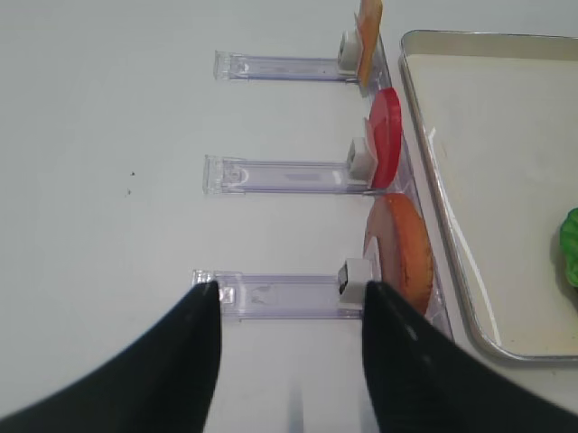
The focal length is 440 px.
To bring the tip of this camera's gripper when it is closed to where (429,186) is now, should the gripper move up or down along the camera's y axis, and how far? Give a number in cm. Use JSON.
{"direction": "up", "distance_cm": 3.6}

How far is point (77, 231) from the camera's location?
13.84 inches

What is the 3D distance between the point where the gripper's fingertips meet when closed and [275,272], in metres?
0.214

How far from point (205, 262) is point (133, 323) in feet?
0.213

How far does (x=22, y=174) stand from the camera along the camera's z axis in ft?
1.252

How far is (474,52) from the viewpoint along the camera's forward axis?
0.474m

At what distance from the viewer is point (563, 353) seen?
29.8cm

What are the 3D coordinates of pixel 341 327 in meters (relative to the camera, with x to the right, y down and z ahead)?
(0.036, 0.092, 0.310)

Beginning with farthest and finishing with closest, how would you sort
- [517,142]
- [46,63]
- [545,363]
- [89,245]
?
[46,63], [517,142], [89,245], [545,363]

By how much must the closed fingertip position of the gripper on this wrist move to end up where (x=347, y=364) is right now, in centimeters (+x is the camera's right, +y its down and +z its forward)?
(3.7, 8.4, 17.5)

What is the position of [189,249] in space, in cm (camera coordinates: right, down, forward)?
(-7.8, 4.1, 34.3)

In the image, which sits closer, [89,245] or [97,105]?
[89,245]

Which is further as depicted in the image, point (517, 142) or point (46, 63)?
point (46, 63)

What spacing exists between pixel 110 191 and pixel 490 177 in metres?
0.323

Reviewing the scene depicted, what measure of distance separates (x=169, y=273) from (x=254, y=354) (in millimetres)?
89

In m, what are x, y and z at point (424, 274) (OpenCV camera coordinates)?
(0.074, 0.043, 0.245)

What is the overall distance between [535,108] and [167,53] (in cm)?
37.4

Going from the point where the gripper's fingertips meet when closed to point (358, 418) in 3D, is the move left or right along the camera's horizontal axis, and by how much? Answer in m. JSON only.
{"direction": "right", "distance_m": 0.042}

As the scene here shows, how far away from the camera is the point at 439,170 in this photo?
1.265 ft

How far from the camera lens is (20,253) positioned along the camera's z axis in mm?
340

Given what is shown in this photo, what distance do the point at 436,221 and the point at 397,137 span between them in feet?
0.263

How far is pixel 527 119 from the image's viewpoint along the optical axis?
42.1 centimetres

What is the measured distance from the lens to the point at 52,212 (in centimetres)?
36.1

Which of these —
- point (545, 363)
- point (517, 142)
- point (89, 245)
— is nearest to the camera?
point (545, 363)

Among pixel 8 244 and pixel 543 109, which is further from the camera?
pixel 543 109

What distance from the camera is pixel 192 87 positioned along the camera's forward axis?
445 millimetres

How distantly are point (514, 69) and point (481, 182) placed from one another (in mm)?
164
